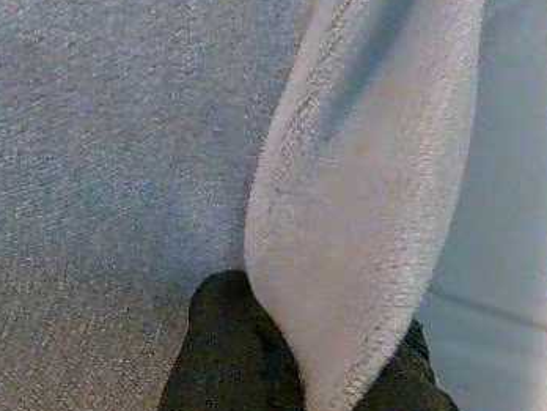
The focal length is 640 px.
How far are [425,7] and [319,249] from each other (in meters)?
0.033

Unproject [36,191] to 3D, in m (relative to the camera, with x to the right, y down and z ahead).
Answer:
(-0.031, -0.002, 0.084)

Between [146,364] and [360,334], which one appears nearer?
[360,334]

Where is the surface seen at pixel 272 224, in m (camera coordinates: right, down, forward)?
(0.000, 0.003, 0.080)

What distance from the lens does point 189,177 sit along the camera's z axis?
3.56 inches

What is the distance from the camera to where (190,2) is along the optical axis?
8.9 cm

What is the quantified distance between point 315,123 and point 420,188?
0.055 ft

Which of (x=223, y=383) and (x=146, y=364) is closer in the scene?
(x=223, y=383)

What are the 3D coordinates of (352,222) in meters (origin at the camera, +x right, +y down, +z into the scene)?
(0.009, 0.002, 0.074)

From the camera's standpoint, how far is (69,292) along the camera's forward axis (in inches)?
3.37

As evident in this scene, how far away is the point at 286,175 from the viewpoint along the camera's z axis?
0.264 feet

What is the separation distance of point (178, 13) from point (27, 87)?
0.89 inches

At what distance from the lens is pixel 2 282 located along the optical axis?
8.1 centimetres

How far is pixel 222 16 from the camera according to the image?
0.295ft

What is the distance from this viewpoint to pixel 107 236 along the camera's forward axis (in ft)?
0.288

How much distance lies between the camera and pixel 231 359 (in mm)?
67

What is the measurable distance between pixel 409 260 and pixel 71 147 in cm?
4.7

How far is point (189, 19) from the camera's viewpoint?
8.9 centimetres
